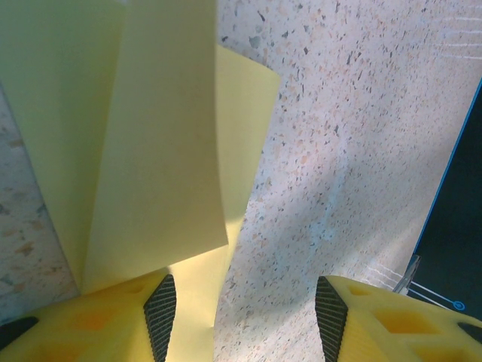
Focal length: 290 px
1. distance left right from fingers to the folded layers at [151, 151]? Measure in mm. Digits only. Use signs: + is right.
-24
2. need the TCP aimed at the folded layers at [151, 151], camera frame up or down?
up
